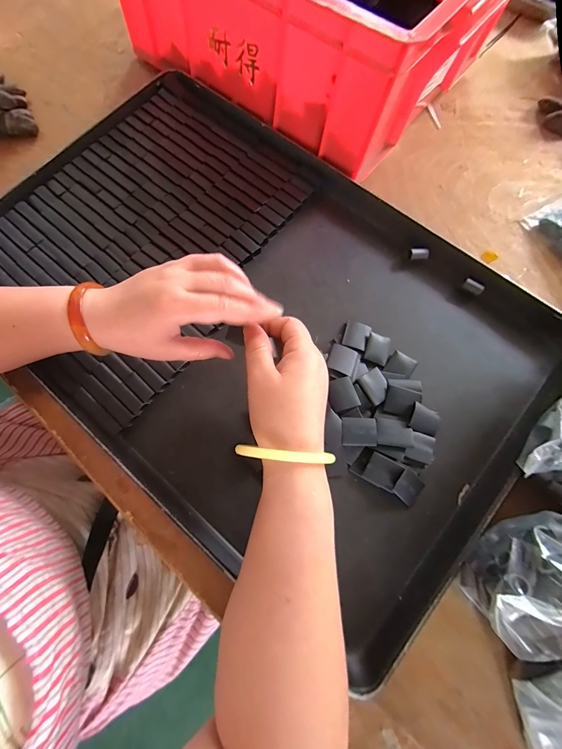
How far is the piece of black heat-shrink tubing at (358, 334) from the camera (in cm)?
33.6
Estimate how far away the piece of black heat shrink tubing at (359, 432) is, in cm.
30.1
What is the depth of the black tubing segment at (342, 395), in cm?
30.5
